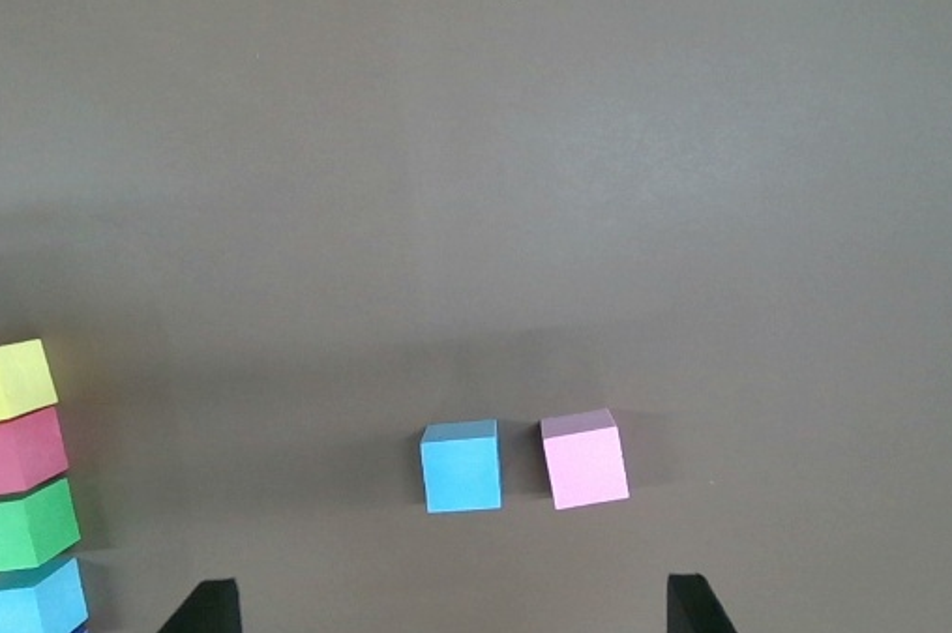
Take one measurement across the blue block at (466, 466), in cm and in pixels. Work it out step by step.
Physical span ≈ 6.1 cm
Opposite edges: (423, 469), (498, 464)
Apparent span = sqrt((498 - 423)^2 + (469 - 464)^2) = 75 px
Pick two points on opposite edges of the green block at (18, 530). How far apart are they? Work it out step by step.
Physical span ≈ 6.2 cm
Opposite edges: (10, 497), (29, 568)
Apparent span = sqrt((29 - 10)^2 + (568 - 497)^2) = 73 px
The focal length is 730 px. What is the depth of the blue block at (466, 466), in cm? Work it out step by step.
Depth = focal length * physical span / apparent span = 730 * 6.1 / 75 = 59.4 cm
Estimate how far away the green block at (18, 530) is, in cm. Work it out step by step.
Depth = focal length * physical span / apparent span = 730 * 6.2 / 73 = 62.0 cm
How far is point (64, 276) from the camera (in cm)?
64.0
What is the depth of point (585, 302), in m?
0.625
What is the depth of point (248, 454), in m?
0.654
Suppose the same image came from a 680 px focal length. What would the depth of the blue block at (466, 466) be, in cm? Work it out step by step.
Depth = focal length * physical span / apparent span = 680 * 6.1 / 75 = 55.3 cm
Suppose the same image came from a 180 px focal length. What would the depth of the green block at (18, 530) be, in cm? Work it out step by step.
Depth = focal length * physical span / apparent span = 180 * 6.2 / 73 = 15.3 cm
